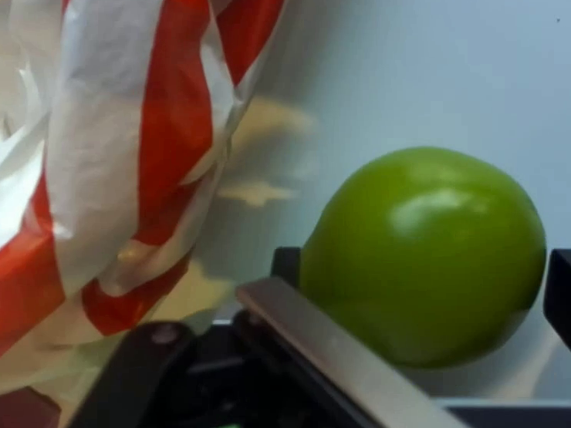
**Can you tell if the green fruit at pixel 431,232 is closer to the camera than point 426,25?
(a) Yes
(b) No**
a

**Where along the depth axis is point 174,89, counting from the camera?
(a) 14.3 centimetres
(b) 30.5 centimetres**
a

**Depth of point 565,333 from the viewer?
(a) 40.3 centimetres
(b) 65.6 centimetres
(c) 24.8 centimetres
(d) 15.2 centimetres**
d

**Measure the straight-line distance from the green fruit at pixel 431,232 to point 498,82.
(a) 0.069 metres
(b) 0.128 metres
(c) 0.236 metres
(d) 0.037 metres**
a

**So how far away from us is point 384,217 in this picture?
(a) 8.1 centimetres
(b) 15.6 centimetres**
b

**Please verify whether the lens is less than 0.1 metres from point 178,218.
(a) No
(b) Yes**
a

